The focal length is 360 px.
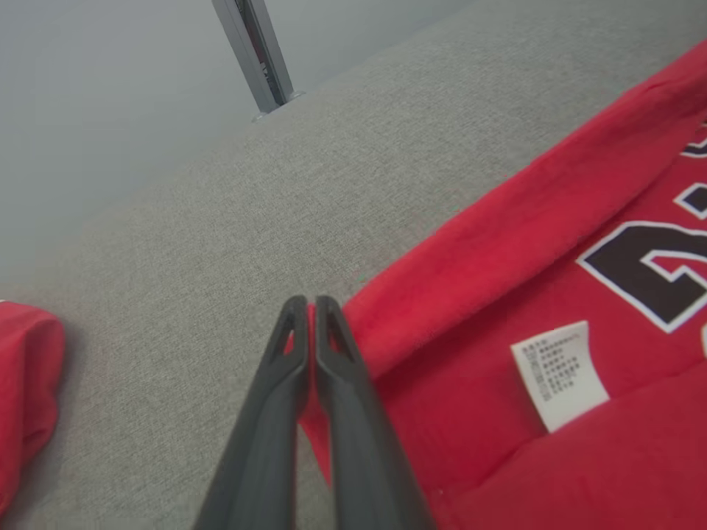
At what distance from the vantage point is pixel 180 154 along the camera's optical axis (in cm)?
57.6

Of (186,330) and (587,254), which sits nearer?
(587,254)

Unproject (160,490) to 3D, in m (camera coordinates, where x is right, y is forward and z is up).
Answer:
(-0.082, 0.140, -0.096)

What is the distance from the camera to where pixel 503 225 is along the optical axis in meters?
0.14

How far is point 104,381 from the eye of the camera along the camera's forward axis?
17.9cm

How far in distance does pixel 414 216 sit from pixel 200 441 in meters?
0.15

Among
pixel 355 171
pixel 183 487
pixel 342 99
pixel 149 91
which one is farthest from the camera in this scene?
pixel 149 91

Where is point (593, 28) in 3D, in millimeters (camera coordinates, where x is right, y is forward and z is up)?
(172, 275, 170)

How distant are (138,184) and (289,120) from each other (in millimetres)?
387

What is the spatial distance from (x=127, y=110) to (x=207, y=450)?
540mm

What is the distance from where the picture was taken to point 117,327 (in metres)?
0.20

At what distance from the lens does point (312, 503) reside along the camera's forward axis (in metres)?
0.13

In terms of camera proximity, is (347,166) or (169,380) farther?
(347,166)

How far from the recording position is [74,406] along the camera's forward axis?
0.572 ft

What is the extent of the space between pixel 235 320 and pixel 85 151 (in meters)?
0.51

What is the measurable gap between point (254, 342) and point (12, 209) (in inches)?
23.14

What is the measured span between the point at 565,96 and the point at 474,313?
6.82 inches

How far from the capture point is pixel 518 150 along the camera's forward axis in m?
0.21

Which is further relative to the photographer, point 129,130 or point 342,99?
point 129,130

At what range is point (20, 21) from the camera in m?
0.39

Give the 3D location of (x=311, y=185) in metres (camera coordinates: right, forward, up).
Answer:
(-0.028, 0.239, 0.052)

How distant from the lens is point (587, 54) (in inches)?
10.03

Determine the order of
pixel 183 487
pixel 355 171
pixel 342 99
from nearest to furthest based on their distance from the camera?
pixel 183 487
pixel 355 171
pixel 342 99
